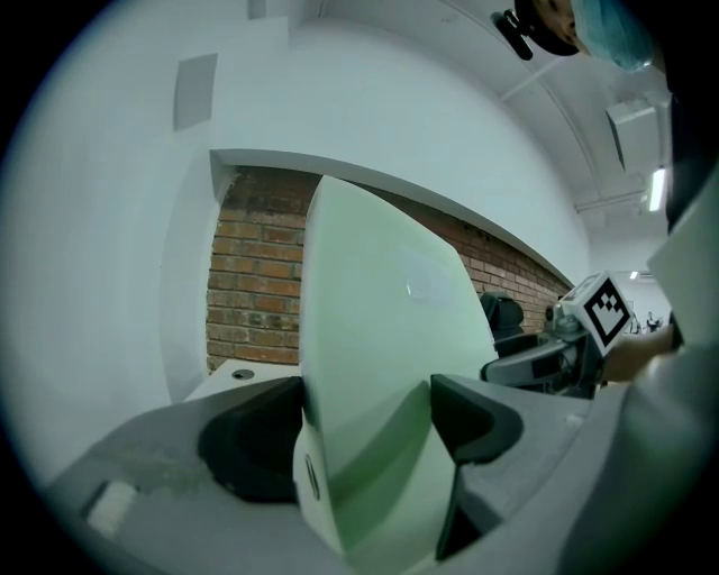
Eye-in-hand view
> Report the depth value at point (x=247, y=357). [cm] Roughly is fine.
48 cm
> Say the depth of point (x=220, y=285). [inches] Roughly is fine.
18 in
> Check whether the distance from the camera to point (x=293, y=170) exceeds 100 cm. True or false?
False
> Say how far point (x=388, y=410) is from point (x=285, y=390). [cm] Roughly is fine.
6 cm
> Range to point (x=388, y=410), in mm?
90 mm
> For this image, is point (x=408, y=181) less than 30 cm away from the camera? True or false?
False
